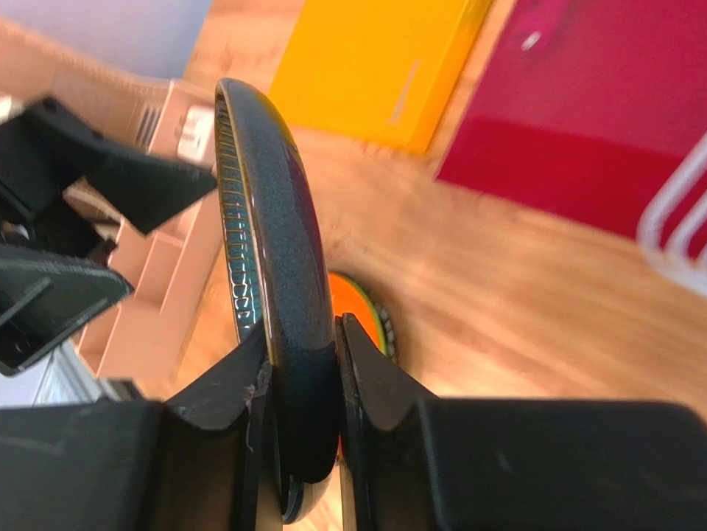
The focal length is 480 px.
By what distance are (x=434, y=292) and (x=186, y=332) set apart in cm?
32.4

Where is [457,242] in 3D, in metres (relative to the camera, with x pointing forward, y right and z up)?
(0.362, 0.077, 0.017)

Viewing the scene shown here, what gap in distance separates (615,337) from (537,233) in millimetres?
80

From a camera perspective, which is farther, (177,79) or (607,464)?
(177,79)

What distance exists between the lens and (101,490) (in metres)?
0.030

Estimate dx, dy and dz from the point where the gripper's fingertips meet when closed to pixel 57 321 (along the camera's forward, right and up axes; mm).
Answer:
(52, -120, -8)

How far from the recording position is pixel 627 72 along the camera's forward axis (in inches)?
12.14

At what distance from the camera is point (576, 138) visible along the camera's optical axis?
32.1 centimetres

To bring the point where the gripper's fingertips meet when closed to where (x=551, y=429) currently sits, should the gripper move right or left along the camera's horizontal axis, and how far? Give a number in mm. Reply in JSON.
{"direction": "right", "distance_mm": 27}

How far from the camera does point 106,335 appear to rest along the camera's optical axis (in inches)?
21.09

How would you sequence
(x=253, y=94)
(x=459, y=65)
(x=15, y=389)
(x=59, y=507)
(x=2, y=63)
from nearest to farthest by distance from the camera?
(x=59, y=507) < (x=253, y=94) < (x=459, y=65) < (x=2, y=63) < (x=15, y=389)

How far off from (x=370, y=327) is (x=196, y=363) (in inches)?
10.46

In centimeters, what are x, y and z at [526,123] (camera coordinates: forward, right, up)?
(34.3, 12.0, 10.0)

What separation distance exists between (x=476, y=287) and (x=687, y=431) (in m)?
0.319

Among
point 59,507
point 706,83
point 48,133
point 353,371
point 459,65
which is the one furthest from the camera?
point 459,65

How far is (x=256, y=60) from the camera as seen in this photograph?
57.0 cm

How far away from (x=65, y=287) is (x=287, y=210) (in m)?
0.143

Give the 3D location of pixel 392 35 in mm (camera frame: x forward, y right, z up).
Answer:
(424, 34, 204)

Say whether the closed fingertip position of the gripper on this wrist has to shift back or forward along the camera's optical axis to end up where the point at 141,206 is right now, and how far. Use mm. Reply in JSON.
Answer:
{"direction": "forward", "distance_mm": 131}

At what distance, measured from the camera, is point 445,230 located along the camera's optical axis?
370mm

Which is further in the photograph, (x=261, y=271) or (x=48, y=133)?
(x=48, y=133)

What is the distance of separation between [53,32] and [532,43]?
621 millimetres

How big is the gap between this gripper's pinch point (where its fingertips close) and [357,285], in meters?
0.240

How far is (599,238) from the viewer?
30.4cm

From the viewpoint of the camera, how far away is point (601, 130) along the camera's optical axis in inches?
12.30

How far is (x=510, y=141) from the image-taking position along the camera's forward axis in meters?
0.349

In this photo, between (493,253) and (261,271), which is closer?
(261,271)
